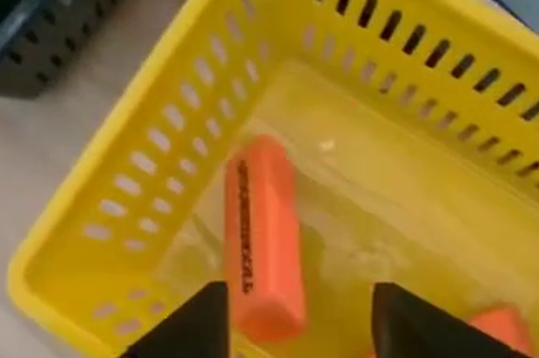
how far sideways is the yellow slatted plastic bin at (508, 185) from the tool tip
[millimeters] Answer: right by 69
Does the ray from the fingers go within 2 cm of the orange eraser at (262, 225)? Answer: yes
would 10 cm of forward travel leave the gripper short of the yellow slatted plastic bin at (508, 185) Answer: no
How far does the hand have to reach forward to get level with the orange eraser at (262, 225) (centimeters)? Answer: 4.4
